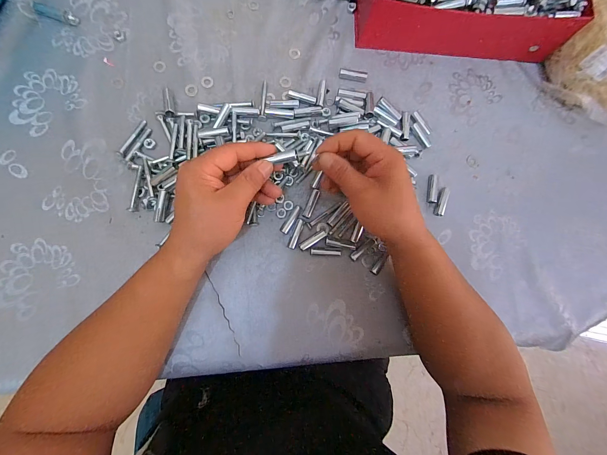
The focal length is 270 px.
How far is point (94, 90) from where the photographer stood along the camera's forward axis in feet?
1.144

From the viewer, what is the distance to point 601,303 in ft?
1.298

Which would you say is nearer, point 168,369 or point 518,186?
point 168,369

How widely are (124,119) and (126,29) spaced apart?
0.130 metres

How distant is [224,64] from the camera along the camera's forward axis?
0.374 metres

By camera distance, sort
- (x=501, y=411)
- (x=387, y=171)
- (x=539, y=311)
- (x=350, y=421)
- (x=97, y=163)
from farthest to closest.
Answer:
(x=350, y=421) > (x=539, y=311) > (x=97, y=163) > (x=501, y=411) > (x=387, y=171)

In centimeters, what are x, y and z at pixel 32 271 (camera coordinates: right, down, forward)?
(-31.2, 5.0, 31.4)

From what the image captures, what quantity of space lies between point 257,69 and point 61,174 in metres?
0.283

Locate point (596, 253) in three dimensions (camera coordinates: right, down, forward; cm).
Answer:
(42.8, 3.8, 39.7)

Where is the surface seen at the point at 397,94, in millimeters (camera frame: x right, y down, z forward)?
(137, -194, 397)

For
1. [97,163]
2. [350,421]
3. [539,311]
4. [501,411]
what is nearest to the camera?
[501,411]

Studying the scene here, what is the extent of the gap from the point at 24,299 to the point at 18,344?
50 mm

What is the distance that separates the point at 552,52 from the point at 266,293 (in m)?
0.533

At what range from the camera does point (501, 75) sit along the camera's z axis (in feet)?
1.382

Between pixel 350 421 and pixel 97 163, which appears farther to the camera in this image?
pixel 350 421

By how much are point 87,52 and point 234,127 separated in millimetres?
219

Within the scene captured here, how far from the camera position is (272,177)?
1.168ft

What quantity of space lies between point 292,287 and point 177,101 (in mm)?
284

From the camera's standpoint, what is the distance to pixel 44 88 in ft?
1.127

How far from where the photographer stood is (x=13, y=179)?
1.058ft

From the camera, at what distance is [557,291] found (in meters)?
0.385

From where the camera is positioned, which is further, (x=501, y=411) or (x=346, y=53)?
(x=346, y=53)

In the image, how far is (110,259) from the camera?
32.5 centimetres
